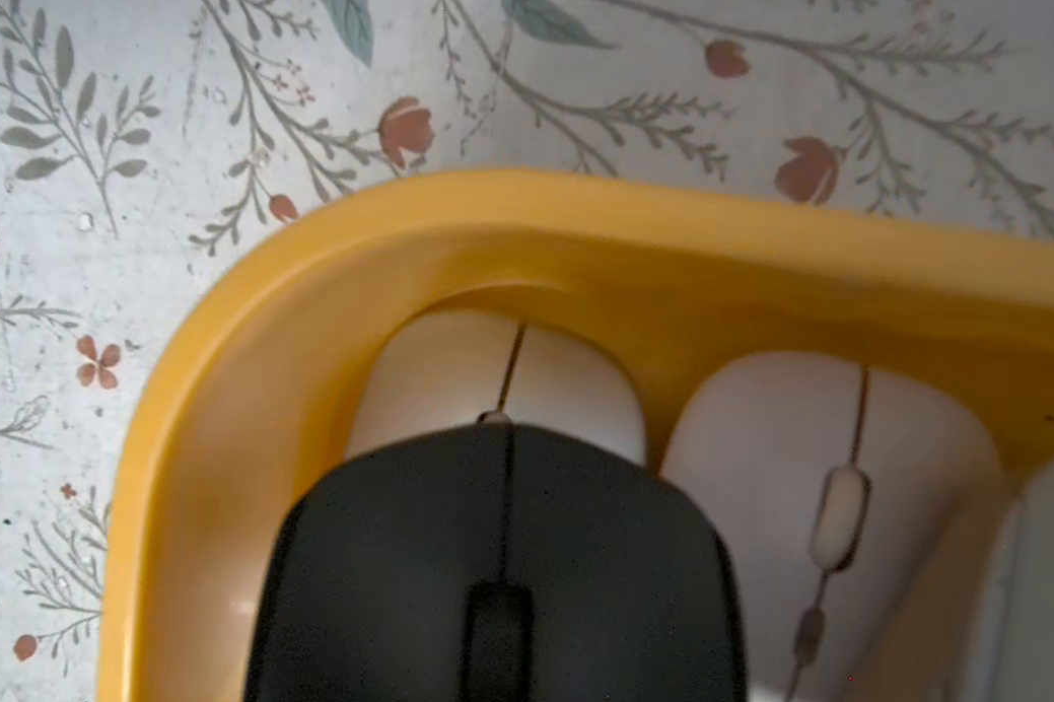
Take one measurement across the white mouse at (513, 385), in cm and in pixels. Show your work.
True span ≈ 4.9 cm
Edges: (367, 382), (633, 389)
Span in the image = √((633 − 367)² + (389 − 382)²) = 266 px
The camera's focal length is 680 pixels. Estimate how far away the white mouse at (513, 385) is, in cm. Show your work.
Depth = focal length × true span / span in the image = 680 × 4.9 / 266 = 12.5 cm
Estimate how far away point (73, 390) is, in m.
0.17
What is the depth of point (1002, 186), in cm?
12.3
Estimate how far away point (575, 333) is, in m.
0.13
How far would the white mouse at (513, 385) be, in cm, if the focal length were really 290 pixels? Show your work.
Depth = focal length × true span / span in the image = 290 × 4.9 / 266 = 5.3 cm
